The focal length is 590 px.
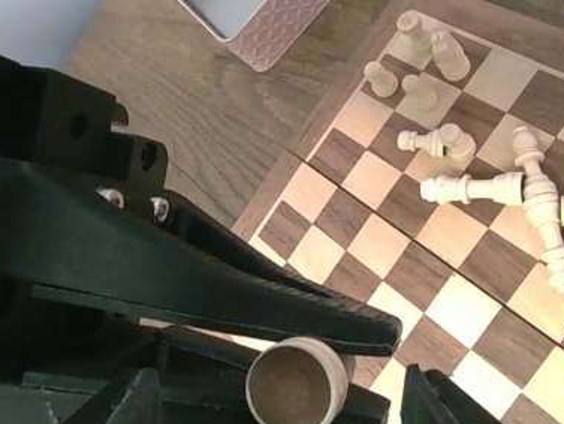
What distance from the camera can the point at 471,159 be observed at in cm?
33.2

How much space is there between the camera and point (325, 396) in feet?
0.32

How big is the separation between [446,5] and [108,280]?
328 millimetres

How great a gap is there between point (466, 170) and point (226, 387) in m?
0.26

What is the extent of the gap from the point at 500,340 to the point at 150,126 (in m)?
0.35

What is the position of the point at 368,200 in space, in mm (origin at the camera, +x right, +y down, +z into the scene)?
(53, -8, 359)

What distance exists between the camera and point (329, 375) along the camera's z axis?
0.10 m

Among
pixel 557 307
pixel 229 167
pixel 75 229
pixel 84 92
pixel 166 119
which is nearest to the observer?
pixel 75 229

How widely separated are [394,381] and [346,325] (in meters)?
0.23

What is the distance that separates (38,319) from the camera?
125 millimetres

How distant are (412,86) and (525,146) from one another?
71mm

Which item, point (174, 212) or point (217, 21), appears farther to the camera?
point (217, 21)

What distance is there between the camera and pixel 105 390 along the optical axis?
8.3 centimetres

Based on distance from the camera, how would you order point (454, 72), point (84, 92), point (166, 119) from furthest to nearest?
point (166, 119)
point (454, 72)
point (84, 92)

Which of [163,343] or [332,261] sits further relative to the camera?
[332,261]

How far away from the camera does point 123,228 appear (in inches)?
4.09

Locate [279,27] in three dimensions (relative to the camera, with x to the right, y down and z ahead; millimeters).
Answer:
(-2, -140, 440)

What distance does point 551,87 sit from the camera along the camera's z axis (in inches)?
12.54

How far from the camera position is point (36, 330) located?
125mm

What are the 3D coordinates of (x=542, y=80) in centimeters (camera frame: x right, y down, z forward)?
(14.4, -7.3, 32.2)

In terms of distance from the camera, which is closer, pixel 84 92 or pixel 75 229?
pixel 75 229

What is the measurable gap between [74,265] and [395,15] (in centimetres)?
33.4

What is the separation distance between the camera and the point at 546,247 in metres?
0.29
